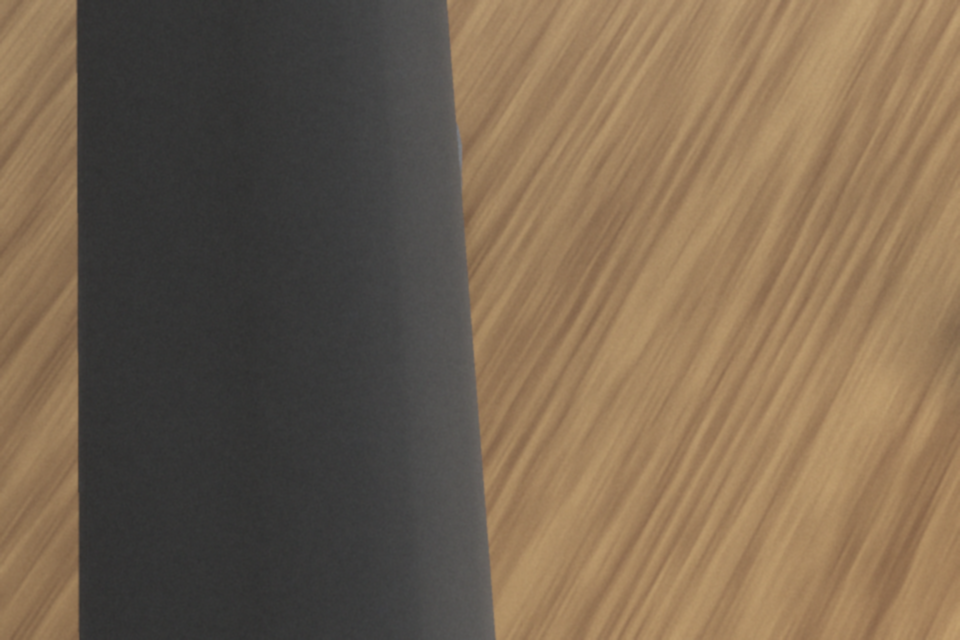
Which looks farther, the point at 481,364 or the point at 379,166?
the point at 481,364

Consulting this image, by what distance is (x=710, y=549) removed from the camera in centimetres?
93.8

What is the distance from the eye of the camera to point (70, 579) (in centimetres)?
93.1

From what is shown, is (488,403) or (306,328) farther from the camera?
(488,403)

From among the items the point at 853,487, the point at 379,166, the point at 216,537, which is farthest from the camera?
the point at 853,487

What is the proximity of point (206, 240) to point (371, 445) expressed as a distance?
0.038m

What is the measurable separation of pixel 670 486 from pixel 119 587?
2.043 ft

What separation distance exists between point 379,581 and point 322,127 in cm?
6.8

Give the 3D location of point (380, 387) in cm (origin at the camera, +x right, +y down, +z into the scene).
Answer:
(-1.4, 0.9, 34.6)

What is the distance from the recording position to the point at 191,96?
36.2cm

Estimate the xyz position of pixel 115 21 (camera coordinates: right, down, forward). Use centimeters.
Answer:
(-5.4, -4.4, 37.7)

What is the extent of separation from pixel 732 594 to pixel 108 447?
60.2cm

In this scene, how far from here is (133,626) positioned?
334 millimetres

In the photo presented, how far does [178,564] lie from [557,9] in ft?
2.442

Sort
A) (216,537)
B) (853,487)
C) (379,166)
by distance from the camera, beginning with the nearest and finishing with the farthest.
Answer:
(216,537)
(379,166)
(853,487)

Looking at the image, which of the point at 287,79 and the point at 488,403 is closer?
the point at 287,79

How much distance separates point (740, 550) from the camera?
0.937 meters

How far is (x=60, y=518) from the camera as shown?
0.943m

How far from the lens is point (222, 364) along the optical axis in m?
0.343

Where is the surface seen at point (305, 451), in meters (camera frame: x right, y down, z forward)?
(-0.023, 0.018, 0.338)

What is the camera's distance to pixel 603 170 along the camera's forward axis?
40.09 inches

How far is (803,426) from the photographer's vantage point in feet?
3.157

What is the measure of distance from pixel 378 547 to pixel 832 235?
688 millimetres
